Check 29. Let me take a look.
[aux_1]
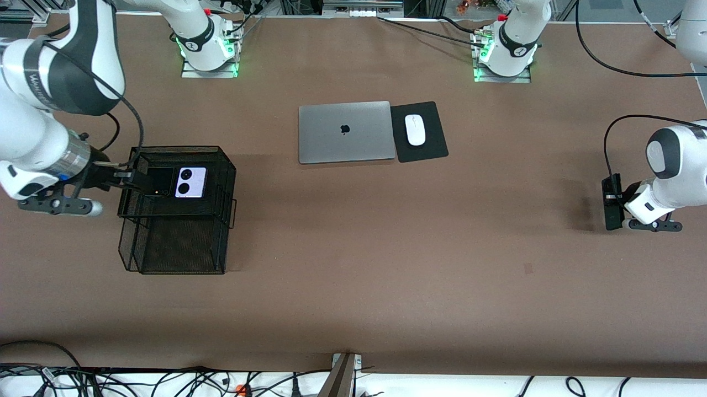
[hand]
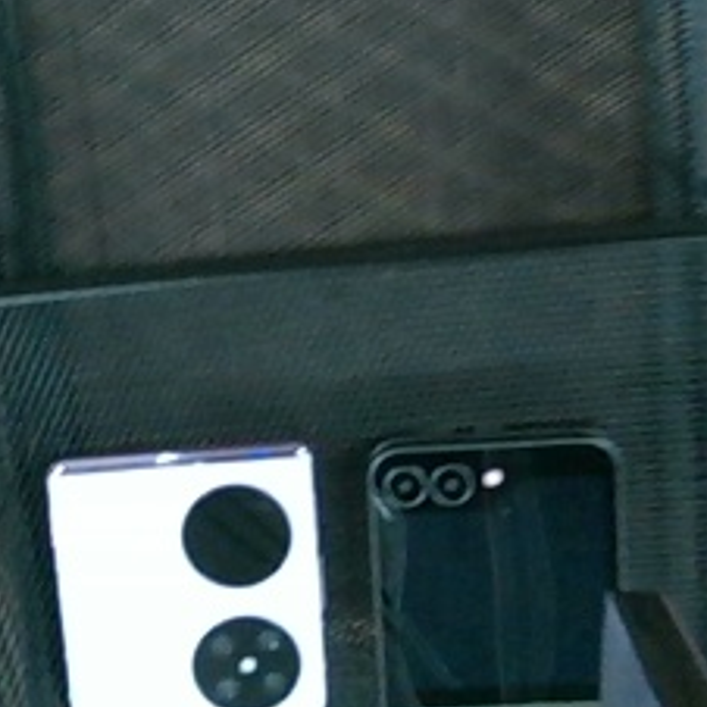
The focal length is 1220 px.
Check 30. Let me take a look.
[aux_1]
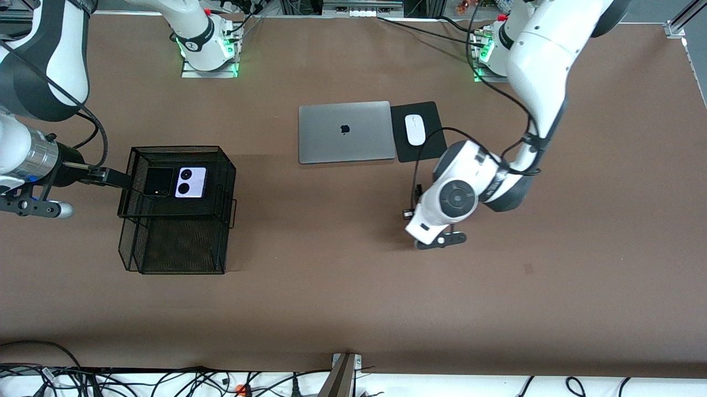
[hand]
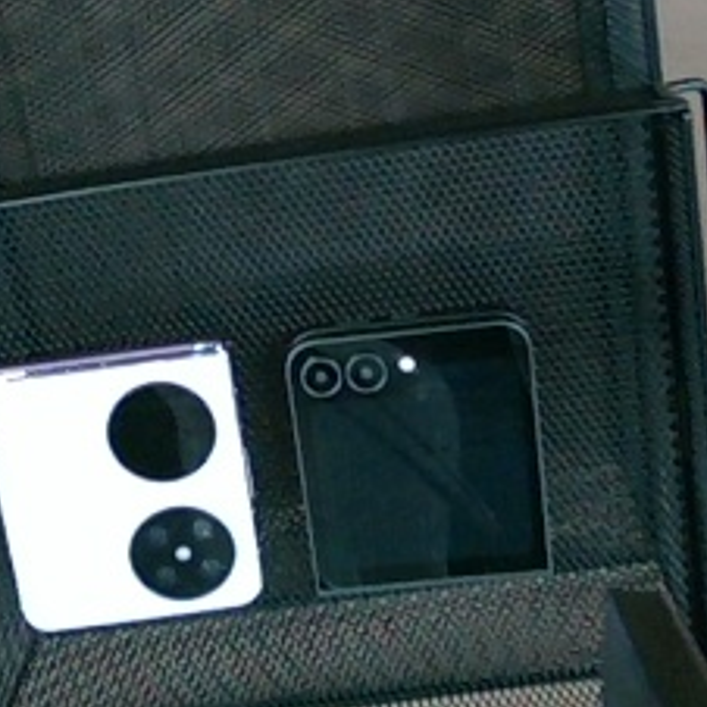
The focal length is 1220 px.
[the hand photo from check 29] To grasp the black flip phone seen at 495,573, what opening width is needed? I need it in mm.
67 mm.
